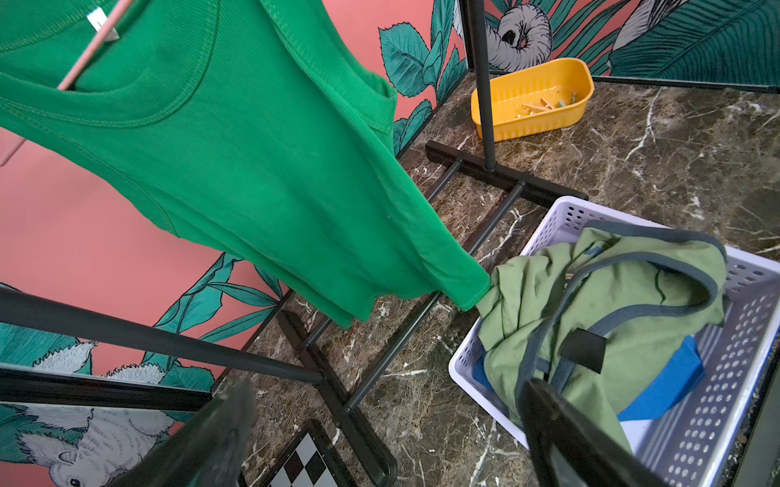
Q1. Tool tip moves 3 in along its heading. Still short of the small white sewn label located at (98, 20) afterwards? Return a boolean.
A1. True

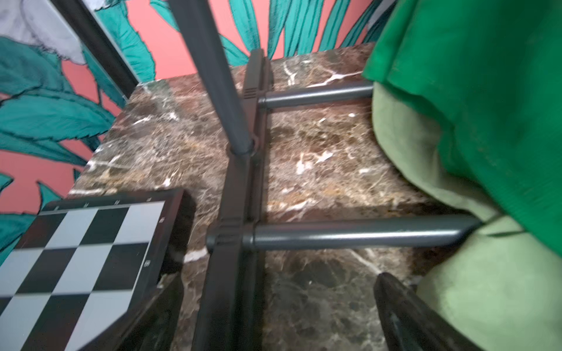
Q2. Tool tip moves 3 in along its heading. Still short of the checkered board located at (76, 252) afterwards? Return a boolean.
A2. False

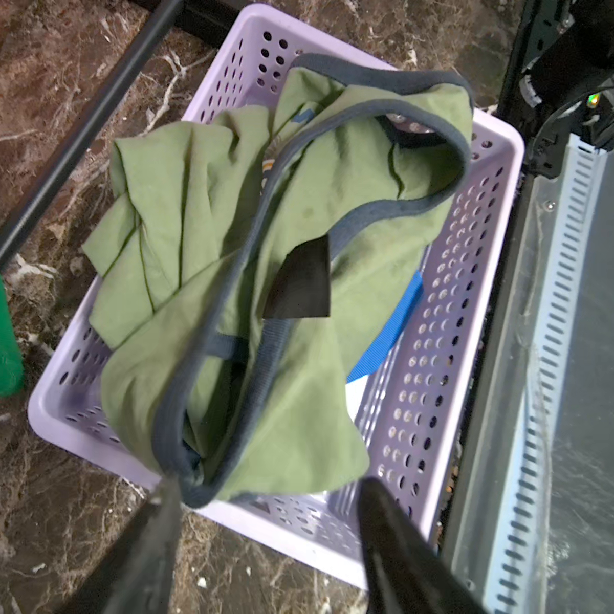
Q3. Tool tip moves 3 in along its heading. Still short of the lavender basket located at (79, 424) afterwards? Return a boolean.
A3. True

